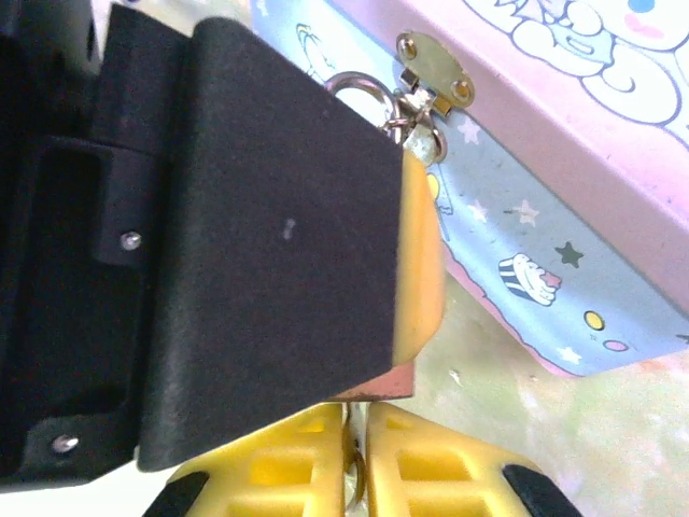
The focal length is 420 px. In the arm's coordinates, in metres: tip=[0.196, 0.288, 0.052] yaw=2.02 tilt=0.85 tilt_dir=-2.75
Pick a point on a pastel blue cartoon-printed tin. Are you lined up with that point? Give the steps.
Pastel blue cartoon-printed tin: pixel (567, 296)
Where the gripper would land if lowered straight down: (355, 423)
Offset right in the image ≈ 0.059 m
Offset up in the image ≈ 0.032 m
Image right, in the arm's axes = (cos(yaw), sin(yaw)) = (cos(2.02), sin(2.02)) = (-0.434, 0.901)
Image up, in the arm's axes = (-sin(yaw), cos(yaw)) = (-0.901, -0.434)
Move = offset right · image right + offset up · image up = 0.059 · (-0.434, 0.901) + 0.032 · (-0.901, -0.434) = (-0.054, 0.039) m
Goal = tip + move = (0.196, 0.288) + (-0.054, 0.039) = (0.142, 0.327) m
Length of the move = √((-0.054)² + 0.039²) = 0.067 m
Lined up (within 0.02 m)? 0.067 ≥ 0.02, so no
